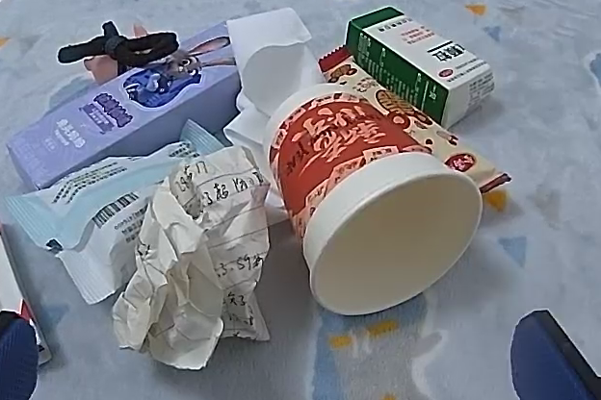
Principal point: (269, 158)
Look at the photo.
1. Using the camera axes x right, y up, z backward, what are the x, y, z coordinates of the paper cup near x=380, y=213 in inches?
(1.4, -0.6, -8.0)
